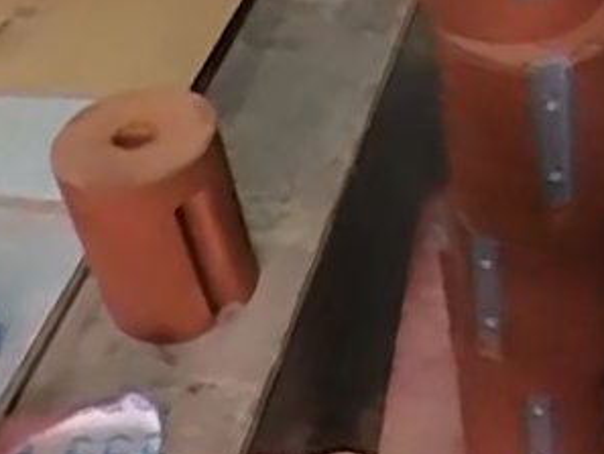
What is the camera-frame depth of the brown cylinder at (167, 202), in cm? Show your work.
Opposite edges: (120, 93), (189, 338)
Actual size across the line of sight ≈ 12.5 cm
Size in the image = √((189 − 120)² + (338 − 93)²) = 255 px
Focal length ≈ 1230 px
Depth = focal length × actual size ÷ size in the image = 1230 × 12.5 ÷ 255 = 60.3 cm
